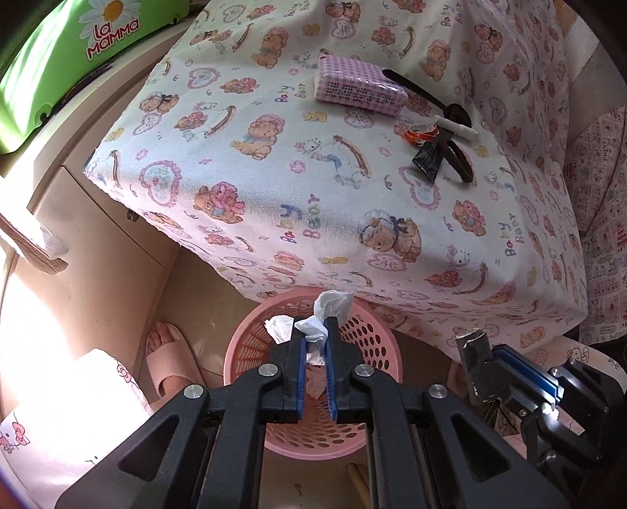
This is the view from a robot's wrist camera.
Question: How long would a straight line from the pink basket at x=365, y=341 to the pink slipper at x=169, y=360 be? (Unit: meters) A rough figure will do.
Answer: 0.38

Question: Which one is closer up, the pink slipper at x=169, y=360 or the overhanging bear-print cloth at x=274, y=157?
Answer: overhanging bear-print cloth

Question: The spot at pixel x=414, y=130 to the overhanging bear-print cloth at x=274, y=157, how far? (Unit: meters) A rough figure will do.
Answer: 0.11

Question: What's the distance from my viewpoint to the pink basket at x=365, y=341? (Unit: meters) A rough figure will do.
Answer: 0.38

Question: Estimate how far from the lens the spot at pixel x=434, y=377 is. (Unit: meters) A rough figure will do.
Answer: 0.49

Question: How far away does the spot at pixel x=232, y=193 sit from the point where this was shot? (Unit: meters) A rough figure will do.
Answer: 0.12

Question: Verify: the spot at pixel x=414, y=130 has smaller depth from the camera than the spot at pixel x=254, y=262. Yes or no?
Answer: yes

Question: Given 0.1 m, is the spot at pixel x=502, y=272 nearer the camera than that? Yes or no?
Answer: no

